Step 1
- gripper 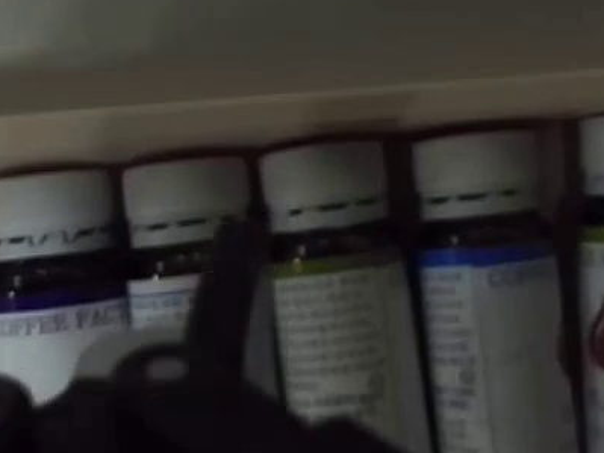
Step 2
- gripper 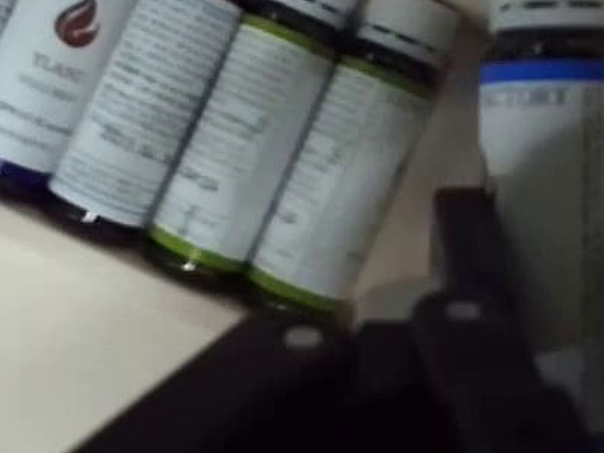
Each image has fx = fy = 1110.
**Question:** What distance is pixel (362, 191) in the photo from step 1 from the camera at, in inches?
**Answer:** About 7.4 in

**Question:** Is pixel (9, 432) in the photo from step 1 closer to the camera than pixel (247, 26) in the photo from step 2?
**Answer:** Yep

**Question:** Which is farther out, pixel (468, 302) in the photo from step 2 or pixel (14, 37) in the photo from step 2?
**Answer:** Pixel (14, 37) in the photo from step 2

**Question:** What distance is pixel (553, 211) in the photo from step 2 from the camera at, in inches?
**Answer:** About 6.6 in

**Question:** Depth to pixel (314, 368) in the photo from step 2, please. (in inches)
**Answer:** About 4.6 in

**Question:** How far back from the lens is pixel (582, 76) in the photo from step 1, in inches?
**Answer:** About 7.3 in

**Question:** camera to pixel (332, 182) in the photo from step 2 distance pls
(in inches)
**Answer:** About 9.9 in

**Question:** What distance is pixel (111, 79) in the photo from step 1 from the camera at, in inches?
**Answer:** About 8.3 in

